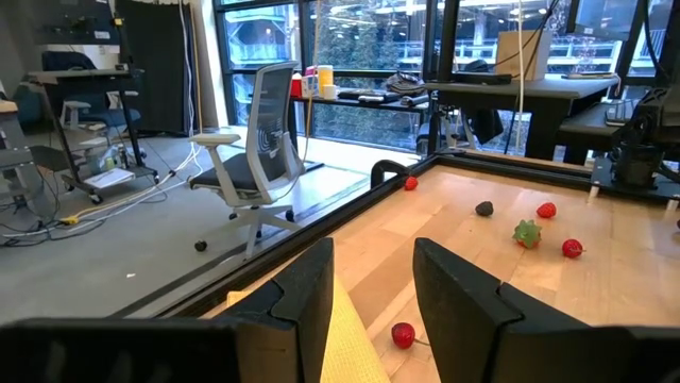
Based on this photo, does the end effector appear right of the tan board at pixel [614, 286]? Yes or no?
no

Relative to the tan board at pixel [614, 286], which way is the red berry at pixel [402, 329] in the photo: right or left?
left

